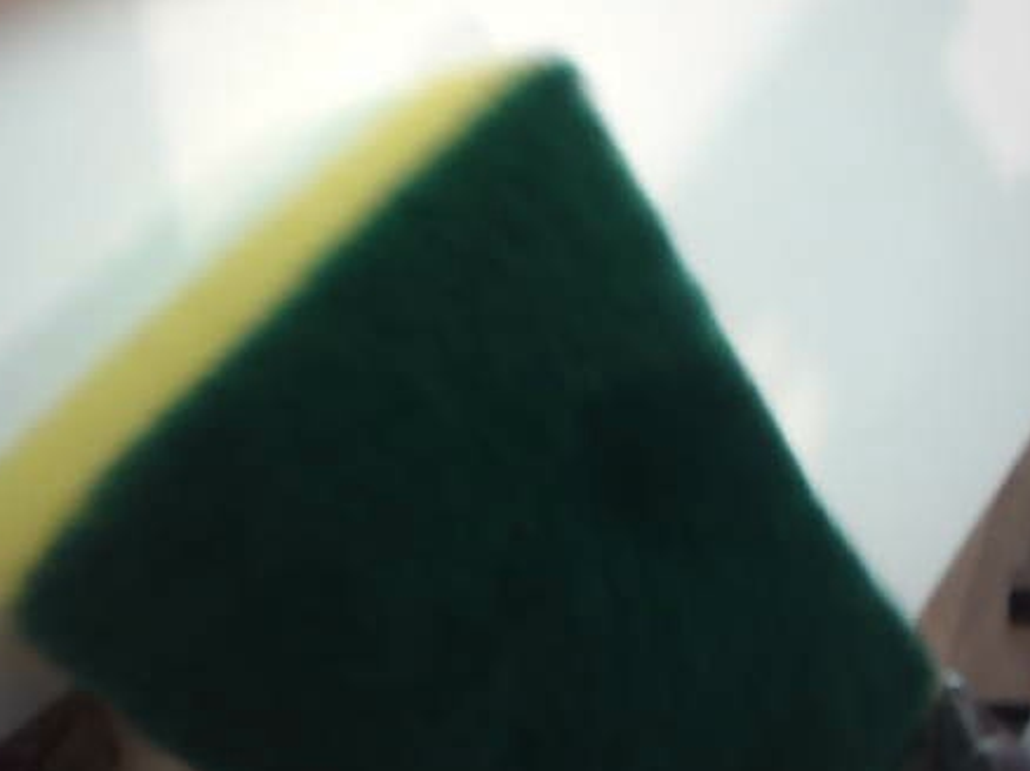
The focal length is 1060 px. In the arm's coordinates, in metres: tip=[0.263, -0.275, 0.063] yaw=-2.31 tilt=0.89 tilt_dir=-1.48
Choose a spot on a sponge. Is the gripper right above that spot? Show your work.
Sponge: pixel (431, 530)
Spot straight below the gripper: (394, 673)
Gap right in the picture ~ 0.004 m
Gap up in the picture ~ 0.015 m
Picture right, in the arm's axes = (cos(yaw), sin(yaw)) = (cos(-2.31), sin(-2.31)) = (-0.674, -0.739)
Picture up, in the arm's axes = (-sin(yaw), cos(yaw)) = (0.739, -0.674)
Move = gap right * picture right + gap up * picture up = 0.004 * (-0.674, -0.739) + 0.015 * (0.739, -0.674) = (0.008, -0.013) m
New position = tip + move = (0.263, -0.275) + (0.008, -0.013) = (0.271, -0.288) m
Distance to move = sqrt(0.008**2 + (-0.013)**2) = 0.015 m
Lined up (within 0.02 m)? 0.015 < 0.02, so yes
